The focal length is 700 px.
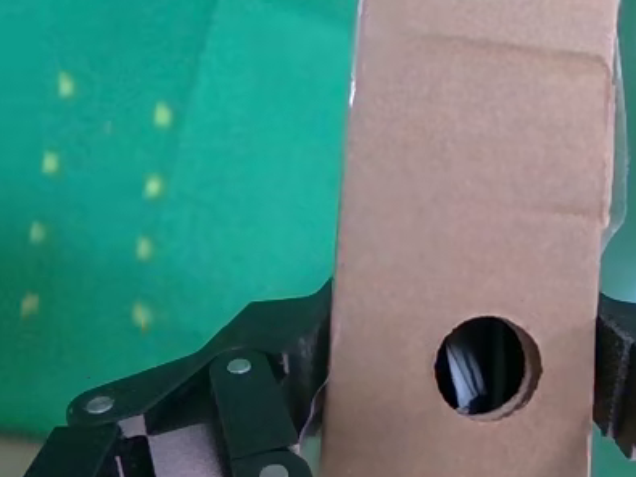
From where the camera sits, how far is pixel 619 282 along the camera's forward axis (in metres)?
0.63

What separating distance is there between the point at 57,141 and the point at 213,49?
0.14m

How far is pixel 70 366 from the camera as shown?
0.54 m

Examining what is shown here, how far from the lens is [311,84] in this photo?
58.0 centimetres

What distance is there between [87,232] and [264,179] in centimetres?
13.6

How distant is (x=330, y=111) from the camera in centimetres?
58.2

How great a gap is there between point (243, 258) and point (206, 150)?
0.09m

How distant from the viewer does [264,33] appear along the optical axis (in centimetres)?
57.6

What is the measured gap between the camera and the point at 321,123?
581mm

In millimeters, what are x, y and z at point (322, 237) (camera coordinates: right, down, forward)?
(6, 0, 575)

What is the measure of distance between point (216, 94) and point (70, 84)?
0.10 meters

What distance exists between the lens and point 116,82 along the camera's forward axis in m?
0.55

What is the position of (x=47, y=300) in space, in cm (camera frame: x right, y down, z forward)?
(-19.2, 4.5, 53.5)

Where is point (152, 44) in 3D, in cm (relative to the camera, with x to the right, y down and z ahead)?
(-12.3, -14.7, 56.0)

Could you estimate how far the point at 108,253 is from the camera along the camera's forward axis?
21.49 inches

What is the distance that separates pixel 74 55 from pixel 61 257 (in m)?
0.15

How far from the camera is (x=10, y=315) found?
1.740 feet

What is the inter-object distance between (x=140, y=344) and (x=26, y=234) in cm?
11.2
